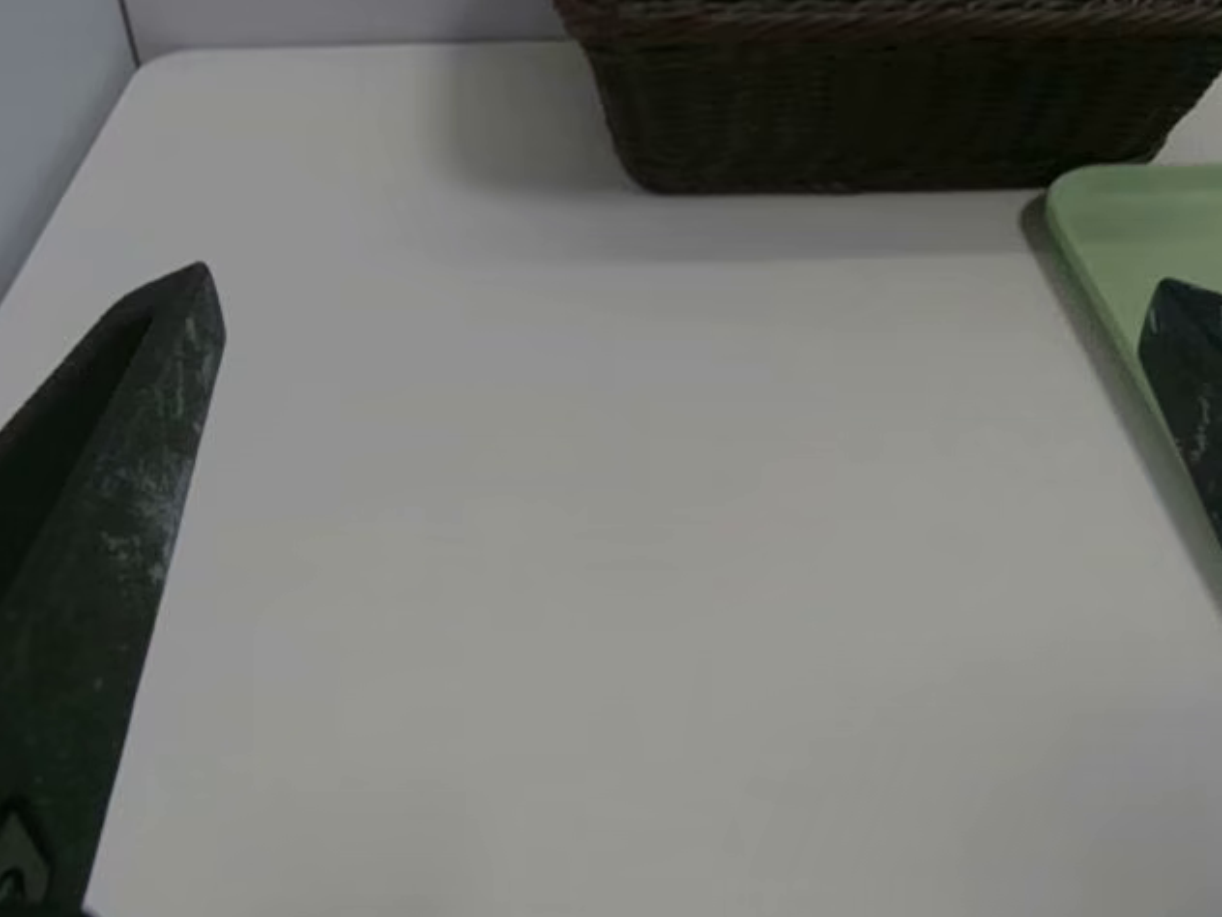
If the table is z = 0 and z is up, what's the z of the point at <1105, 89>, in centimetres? 6.1 cm
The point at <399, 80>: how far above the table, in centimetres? 0.0 cm
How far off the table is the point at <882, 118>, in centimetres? 4.7 cm
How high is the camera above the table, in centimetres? 29.5 cm
